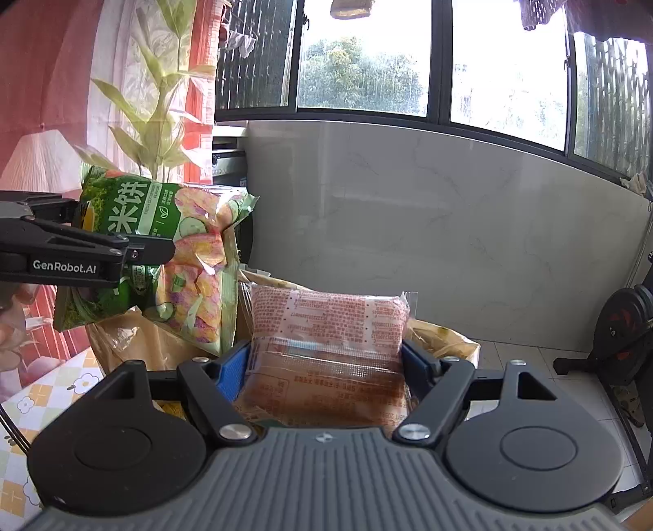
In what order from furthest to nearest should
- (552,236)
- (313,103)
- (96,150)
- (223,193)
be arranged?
(313,103)
(552,236)
(96,150)
(223,193)

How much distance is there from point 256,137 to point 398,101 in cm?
72.3

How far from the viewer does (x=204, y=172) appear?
2.458 feet

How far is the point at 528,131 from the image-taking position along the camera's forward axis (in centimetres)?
115.4

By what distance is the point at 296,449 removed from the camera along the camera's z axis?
0.168 ft

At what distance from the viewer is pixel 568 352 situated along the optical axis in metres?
1.291

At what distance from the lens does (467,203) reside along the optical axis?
1.247 meters

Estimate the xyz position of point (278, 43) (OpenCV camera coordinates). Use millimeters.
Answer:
(-251, -1246, 1329)

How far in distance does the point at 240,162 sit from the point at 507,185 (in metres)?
1.247

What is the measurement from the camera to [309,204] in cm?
144.2

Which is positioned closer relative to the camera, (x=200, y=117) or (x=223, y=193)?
(x=223, y=193)

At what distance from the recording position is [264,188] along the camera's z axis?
4.805 ft

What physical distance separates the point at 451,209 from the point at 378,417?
1334 millimetres

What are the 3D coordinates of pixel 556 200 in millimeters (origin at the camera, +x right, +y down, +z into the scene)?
(1102, -329, 1109)

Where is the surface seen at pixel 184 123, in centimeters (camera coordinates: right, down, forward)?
(-34.3, -35.9, 63.1)

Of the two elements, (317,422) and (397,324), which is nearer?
(317,422)

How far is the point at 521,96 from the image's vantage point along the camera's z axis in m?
1.095

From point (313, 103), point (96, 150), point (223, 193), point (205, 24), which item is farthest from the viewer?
point (313, 103)

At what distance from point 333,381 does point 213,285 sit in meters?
0.137

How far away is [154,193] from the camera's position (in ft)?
0.621

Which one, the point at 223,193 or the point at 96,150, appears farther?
the point at 96,150

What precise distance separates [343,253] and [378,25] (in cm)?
120.6

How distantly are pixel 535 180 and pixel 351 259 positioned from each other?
3.238ft
